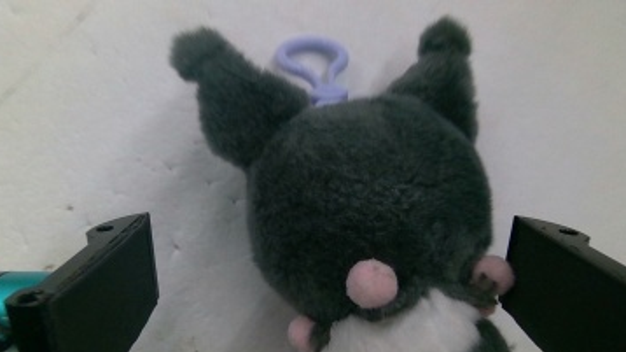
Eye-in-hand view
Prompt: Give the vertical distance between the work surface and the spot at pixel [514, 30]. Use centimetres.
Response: approximately 0 centimetres

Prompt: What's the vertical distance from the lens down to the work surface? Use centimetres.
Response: approximately 13 centimetres

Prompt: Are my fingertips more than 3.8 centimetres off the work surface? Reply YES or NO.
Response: NO

